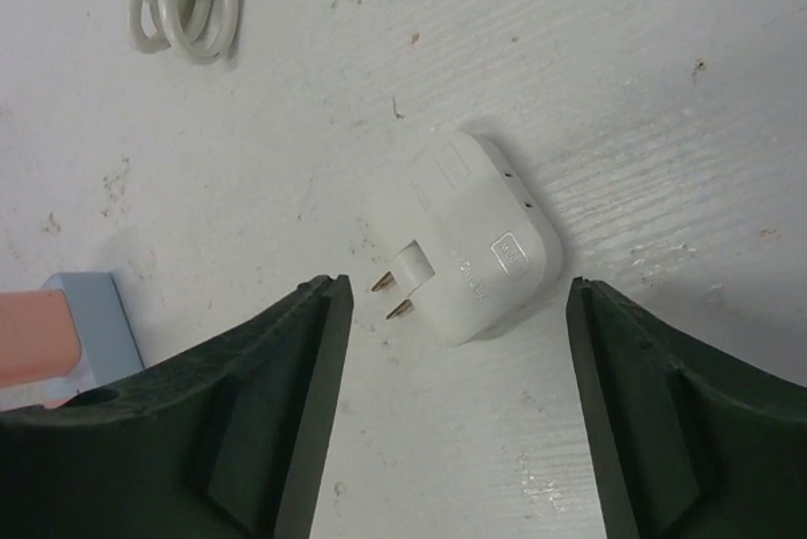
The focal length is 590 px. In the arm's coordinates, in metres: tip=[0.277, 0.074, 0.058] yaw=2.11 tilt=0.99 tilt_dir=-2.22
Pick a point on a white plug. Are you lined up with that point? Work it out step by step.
White plug: at (458, 222)
Spot straight below the gripper: (523, 274)
Error right in the image ~ -0.024 m
Error up in the image ~ 0.017 m
Image right, in the arm's axes = (cos(yaw), sin(yaw)) = (cos(2.11), sin(2.11)) = (-0.513, 0.858)
Image up, in the arm's axes = (-sin(yaw), cos(yaw)) = (-0.858, -0.513)
Move = error right * image right + error up * image up = -0.024 * (-0.513, 0.858) + 0.017 * (-0.858, -0.513) = (-0.002, -0.029) m
Target = tip + move = (0.277, 0.074) + (-0.002, -0.029) = (0.275, 0.045) m
Length of the move = sqrt((-0.002)**2 + (-0.029)**2) = 0.029 m
Lined up (within 0.02 m)? 0.029 >= 0.02, so no
